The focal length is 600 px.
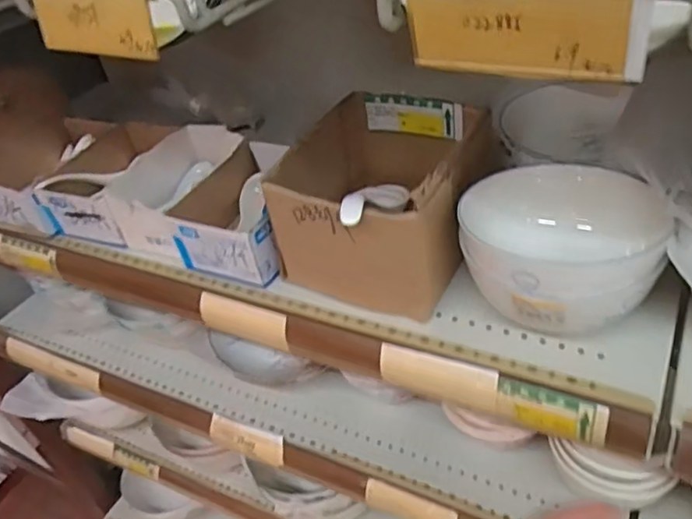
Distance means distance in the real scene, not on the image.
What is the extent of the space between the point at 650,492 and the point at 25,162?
80.3 cm

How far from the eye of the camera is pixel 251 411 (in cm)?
78.3

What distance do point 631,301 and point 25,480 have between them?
159.7cm

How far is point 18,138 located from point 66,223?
0.525ft

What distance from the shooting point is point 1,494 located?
154.2cm

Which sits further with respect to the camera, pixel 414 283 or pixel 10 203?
pixel 10 203

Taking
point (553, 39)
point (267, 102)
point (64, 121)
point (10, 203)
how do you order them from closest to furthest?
point (553, 39)
point (10, 203)
point (64, 121)
point (267, 102)

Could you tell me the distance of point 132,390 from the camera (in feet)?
2.902

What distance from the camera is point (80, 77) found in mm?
1068

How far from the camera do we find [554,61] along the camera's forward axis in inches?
10.65

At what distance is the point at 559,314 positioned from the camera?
1.372 feet

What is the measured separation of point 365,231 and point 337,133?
18.1cm

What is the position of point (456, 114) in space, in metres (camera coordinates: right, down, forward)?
(0.106, -0.139, 0.574)

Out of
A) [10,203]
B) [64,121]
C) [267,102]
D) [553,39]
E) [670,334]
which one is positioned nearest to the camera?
[553,39]

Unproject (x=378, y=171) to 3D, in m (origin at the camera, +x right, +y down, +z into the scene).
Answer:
(0.036, -0.097, 0.664)

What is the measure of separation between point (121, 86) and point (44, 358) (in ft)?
1.590

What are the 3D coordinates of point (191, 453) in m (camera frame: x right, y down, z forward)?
(-0.243, 0.307, 0.972)

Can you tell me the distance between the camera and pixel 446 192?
0.472 metres

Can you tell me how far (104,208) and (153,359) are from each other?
0.294 metres

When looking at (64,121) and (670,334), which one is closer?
(670,334)

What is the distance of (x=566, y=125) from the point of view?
63.1cm

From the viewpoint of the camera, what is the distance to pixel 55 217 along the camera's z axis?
0.692 meters

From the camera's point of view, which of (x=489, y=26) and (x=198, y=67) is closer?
(x=489, y=26)
